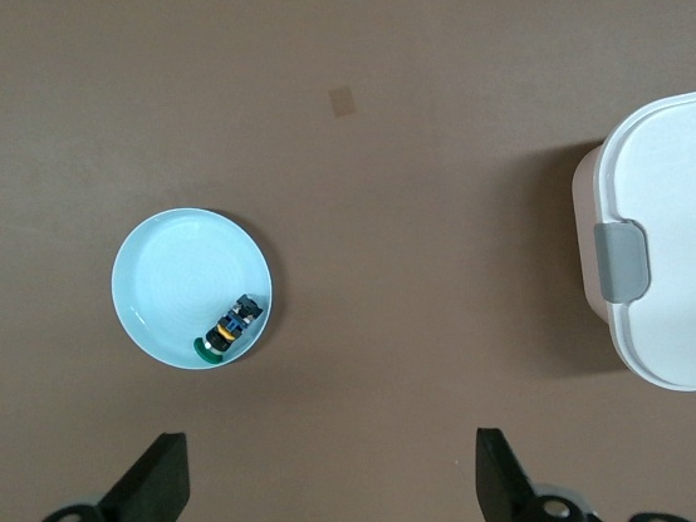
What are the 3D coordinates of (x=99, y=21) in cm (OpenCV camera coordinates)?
(-27.3, -26.4, 53.9)

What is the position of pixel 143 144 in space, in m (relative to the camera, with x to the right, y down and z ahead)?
(-0.229, -0.131, 0.553)

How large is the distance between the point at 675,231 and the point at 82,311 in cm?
61.5

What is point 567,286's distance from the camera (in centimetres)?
52.7

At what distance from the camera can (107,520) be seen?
112 millimetres

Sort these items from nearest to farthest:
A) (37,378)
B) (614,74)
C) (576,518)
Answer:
(576,518) < (614,74) < (37,378)

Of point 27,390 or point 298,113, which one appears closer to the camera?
point 298,113

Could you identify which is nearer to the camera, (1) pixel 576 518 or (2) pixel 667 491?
(1) pixel 576 518

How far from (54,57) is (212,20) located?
0.186 meters

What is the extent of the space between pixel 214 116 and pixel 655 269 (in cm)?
45.5

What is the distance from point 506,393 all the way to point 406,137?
31.0 cm

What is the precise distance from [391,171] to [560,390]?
314 mm

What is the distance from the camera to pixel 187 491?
0.153m

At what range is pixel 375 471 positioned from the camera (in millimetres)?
578

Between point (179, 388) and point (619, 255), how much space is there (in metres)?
0.493

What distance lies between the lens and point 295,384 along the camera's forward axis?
1.879 ft

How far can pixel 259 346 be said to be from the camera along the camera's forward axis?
22.49 inches

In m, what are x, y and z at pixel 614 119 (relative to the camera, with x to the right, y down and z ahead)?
(0.282, -0.149, 0.499)

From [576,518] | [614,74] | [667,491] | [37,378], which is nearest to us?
[576,518]

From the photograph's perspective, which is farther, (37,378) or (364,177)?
(37,378)

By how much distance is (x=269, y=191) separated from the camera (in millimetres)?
546

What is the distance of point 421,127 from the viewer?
0.520 m

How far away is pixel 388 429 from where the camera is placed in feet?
1.868
